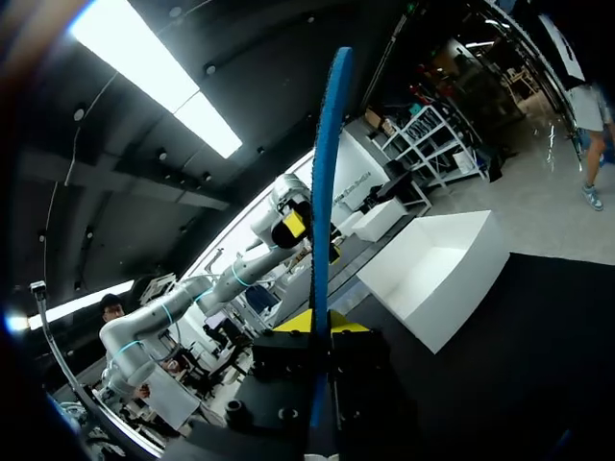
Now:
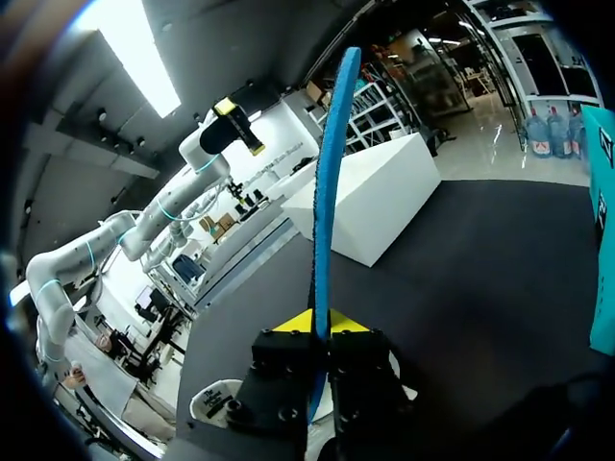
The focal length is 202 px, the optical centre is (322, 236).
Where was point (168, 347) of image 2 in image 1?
[234, 370]
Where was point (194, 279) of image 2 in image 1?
[267, 309]
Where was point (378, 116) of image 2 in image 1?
[439, 139]
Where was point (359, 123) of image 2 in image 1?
[423, 147]
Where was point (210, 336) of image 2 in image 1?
hidden
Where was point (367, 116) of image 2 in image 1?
[429, 140]
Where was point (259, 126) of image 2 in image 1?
hidden
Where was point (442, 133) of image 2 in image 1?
[503, 150]
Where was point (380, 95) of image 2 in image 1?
[437, 117]
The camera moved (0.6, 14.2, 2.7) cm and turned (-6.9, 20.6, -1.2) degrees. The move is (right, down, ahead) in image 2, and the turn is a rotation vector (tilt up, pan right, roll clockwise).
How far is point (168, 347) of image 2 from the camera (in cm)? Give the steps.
Same point in image 1: (234, 370)
Lens distortion: too large to triangulate
Depth by eye ≈ 169.5 cm
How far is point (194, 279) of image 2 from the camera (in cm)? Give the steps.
Same point in image 1: (267, 309)
Lens distortion: too large to triangulate
Depth by eye ≈ 223.7 cm
